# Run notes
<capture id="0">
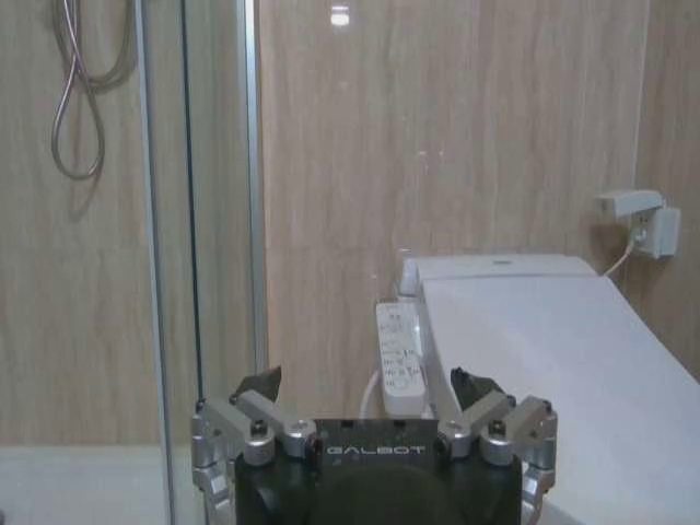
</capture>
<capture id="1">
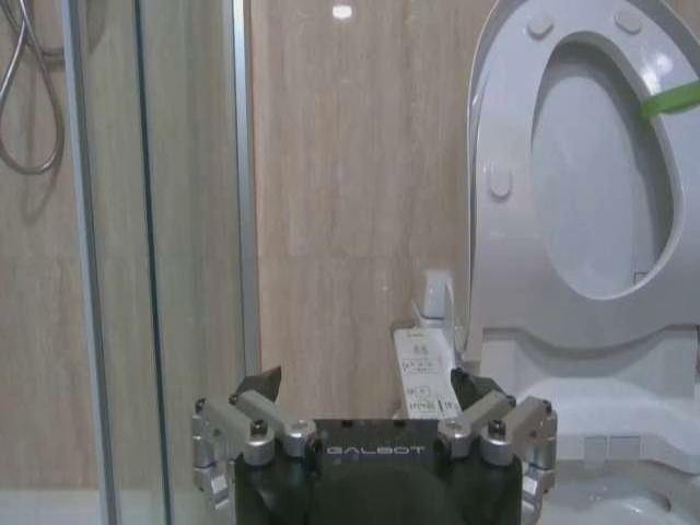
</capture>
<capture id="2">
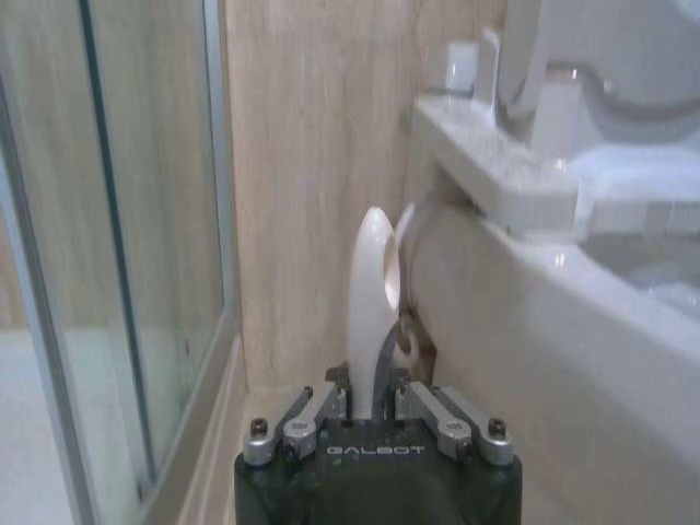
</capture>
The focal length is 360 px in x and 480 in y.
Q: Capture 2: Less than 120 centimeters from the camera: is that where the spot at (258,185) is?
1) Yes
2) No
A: 1
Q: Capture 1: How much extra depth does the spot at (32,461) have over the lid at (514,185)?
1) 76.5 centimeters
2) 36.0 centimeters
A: 2
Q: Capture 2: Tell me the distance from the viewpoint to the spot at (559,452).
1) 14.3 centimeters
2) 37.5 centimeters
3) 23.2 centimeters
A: 2
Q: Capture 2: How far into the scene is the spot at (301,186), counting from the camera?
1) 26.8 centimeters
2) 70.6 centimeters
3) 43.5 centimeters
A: 2
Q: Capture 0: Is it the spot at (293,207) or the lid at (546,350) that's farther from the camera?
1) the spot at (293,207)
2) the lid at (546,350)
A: 1
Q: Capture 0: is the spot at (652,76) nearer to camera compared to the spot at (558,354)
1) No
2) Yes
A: 1
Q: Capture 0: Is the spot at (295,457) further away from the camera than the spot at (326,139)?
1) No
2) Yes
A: 1
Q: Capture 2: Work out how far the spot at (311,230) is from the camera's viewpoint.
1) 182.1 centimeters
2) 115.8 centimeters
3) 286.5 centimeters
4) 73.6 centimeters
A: 4
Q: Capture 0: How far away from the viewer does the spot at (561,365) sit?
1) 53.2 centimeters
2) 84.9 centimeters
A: 1
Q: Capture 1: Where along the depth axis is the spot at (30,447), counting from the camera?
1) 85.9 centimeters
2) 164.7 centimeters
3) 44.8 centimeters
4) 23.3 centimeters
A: 1
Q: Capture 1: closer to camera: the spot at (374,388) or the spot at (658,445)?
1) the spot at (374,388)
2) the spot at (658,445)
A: 2
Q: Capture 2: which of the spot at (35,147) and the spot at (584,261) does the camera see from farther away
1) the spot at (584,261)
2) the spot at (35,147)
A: 1
